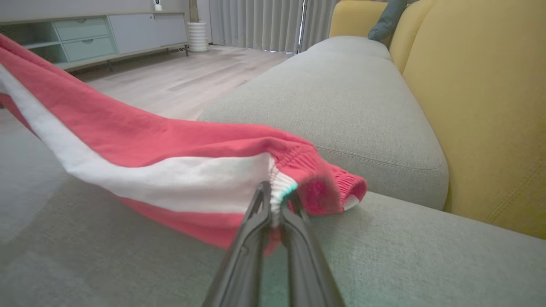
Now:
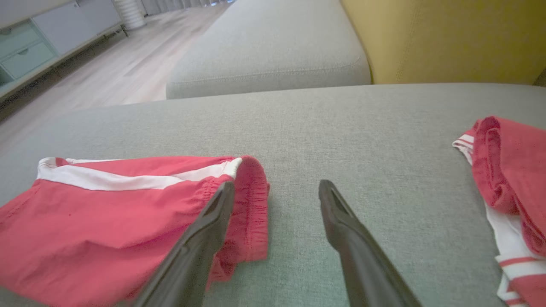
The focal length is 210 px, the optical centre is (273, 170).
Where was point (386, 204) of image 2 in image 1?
out of view
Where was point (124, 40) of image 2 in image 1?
[183, 58]
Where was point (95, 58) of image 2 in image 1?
[150, 66]
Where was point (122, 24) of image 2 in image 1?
[186, 45]
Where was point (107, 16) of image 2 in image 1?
[176, 34]
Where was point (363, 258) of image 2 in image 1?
on the gripper
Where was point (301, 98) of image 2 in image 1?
[381, 227]
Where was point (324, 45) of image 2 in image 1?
[398, 133]
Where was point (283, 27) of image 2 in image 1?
[347, 96]
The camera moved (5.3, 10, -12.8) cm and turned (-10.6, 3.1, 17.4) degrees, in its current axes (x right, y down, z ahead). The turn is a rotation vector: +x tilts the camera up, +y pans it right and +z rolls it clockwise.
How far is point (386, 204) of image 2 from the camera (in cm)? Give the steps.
In image 1: out of view, so can't triangulate
Depth ≈ 18.7 cm
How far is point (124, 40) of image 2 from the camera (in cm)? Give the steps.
In image 1: (183, 58)
Lens distortion: small
With the camera's turn undone = (183, 58) rotated by (10.6, -3.1, -17.4) degrees = (117, 39)
Parallax in x = 117 - 124 = -7 px, too small to triangulate
Depth ≈ 239.4 cm
